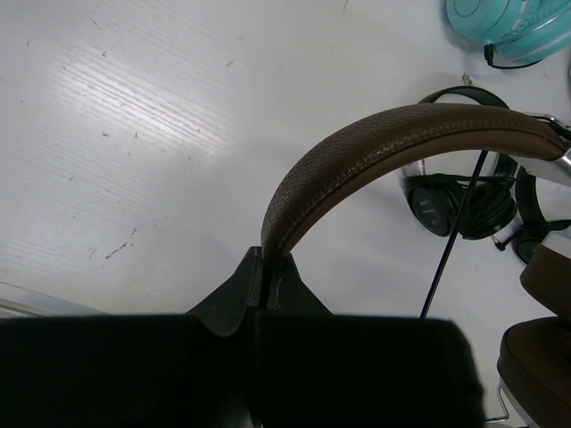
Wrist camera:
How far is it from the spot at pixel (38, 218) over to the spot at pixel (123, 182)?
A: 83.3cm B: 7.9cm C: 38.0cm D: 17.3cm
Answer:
B
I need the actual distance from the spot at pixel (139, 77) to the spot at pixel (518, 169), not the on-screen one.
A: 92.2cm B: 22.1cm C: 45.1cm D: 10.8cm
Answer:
C
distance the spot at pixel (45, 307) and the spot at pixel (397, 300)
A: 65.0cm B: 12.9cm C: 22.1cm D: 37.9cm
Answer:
D
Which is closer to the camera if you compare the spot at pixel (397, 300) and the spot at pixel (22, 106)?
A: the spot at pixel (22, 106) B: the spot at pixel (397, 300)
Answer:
A
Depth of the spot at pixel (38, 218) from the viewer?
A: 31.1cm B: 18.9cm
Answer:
A
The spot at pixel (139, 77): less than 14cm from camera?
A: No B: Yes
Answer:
A
